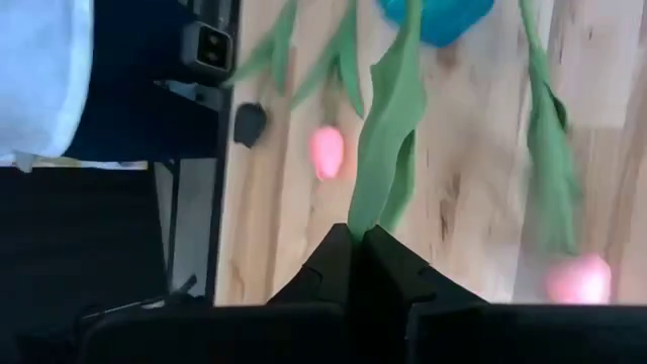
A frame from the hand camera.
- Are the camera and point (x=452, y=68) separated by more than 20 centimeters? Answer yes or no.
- Yes
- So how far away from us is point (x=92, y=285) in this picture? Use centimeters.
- About 143.0 centimeters
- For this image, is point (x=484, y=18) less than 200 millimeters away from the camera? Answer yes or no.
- No
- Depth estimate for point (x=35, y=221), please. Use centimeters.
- About 132.5 centimeters
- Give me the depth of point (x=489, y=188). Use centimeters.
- About 23.2 centimeters
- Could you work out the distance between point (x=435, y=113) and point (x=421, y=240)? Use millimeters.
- About 100 millimeters
